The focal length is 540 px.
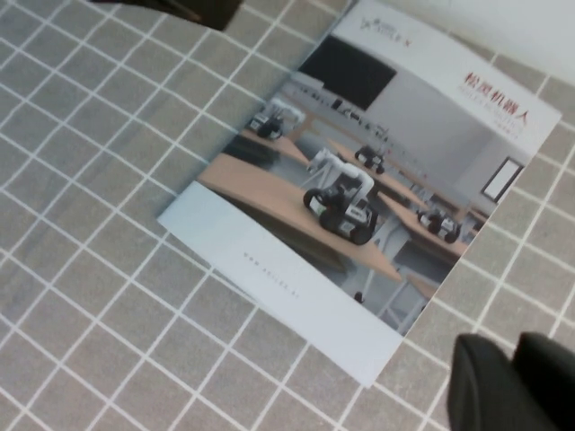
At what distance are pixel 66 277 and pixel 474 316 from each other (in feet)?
1.03

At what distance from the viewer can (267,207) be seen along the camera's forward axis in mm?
439

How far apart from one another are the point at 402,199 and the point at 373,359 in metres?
0.13

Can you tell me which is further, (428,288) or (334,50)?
(334,50)

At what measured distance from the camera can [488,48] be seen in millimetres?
489

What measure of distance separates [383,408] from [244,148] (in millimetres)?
232

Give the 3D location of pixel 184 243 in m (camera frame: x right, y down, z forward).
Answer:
(-0.082, 0.013, 0.437)

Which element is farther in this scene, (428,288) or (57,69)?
(57,69)

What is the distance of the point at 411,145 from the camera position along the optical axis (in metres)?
0.46

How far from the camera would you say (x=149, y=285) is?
1.400ft

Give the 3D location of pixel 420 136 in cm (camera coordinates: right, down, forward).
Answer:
(11.2, -7.6, 45.8)

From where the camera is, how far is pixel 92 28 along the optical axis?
52.3cm

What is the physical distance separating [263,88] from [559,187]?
10.24 inches

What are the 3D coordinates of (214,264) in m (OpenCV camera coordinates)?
(-0.057, 0.029, 0.427)

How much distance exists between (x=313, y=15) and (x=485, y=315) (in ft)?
1.01

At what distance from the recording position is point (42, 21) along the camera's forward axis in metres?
0.53

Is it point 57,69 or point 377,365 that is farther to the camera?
point 57,69

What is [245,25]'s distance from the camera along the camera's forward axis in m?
0.51

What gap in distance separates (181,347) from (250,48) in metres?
0.27

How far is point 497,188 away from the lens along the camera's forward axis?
444 millimetres

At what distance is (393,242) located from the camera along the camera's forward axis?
429 millimetres
